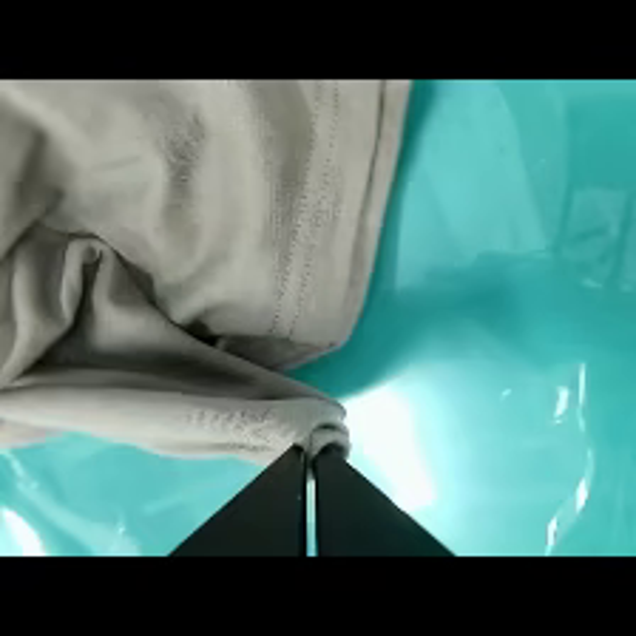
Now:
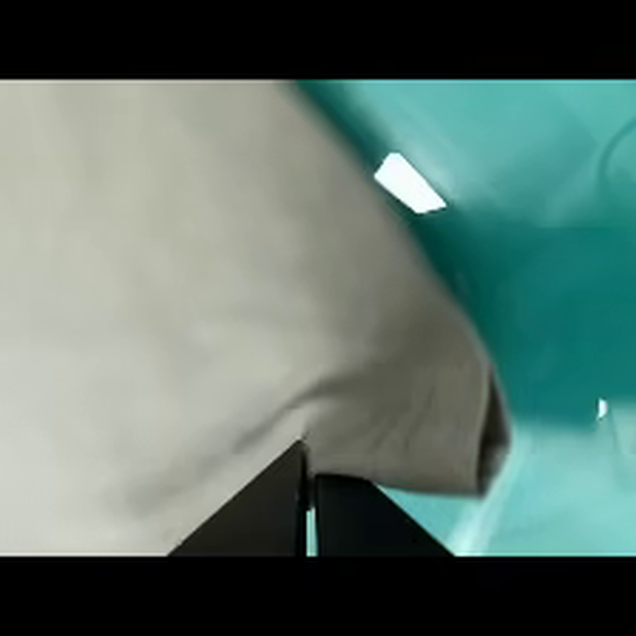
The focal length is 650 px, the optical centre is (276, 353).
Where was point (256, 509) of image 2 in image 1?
on the gripper
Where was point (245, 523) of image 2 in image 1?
on the gripper
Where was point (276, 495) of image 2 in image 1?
on the gripper
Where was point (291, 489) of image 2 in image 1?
on the gripper
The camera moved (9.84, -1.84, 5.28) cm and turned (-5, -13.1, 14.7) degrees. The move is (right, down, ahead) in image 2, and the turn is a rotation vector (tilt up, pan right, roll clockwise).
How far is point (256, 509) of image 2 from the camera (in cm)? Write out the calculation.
Same point in image 1: it moves with the camera, so can't triangulate
Depth by eye ≈ 12.3 cm
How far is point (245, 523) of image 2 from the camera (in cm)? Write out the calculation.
Same point in image 1: it moves with the camera, so can't triangulate
Depth by eye ≈ 11.7 cm
